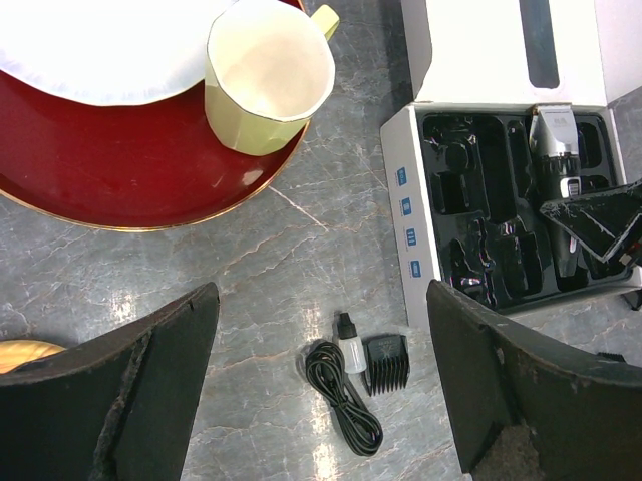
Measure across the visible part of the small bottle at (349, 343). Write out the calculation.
Physical span ≈ 5.3 cm
Opposite edges: (341, 314), (357, 372)
Span in pixels = √((357 - 341)² + (372 - 314)²) = 60 px
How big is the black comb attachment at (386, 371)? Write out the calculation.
Physical span ≈ 5.4 cm
Opposite edges: (383, 335), (388, 391)
Span in pixels = √((388 - 383)² + (391 - 335)²) = 56 px
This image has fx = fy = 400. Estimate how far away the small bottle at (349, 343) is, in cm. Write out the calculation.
Depth = focal length × physical span / span in pixels = 400 × 5.3 / 60 = 35.3 cm
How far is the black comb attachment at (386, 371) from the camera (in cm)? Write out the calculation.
Depth = focal length × physical span / span in pixels = 400 × 5.4 / 56 = 38.6 cm
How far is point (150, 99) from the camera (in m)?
0.29
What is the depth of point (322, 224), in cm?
37.6
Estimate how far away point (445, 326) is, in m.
0.12
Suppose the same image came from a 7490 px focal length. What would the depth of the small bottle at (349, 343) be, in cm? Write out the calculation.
Depth = focal length × physical span / span in pixels = 7490 × 5.3 / 60 = 661.6 cm
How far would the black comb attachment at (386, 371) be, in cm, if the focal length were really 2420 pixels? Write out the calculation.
Depth = focal length × physical span / span in pixels = 2420 × 5.4 / 56 = 233.4 cm
